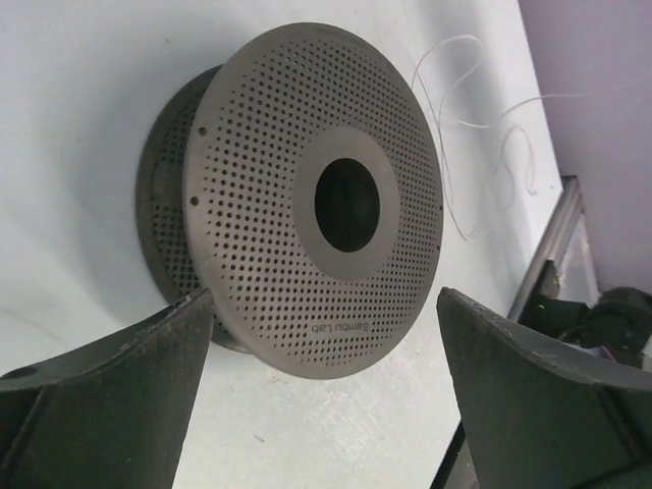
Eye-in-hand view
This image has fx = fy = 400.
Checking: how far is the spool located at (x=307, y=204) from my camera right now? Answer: 20.9 centimeters.
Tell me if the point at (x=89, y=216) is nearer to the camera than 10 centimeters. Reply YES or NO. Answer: NO.
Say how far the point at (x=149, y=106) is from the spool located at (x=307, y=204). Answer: 10.2 centimeters.
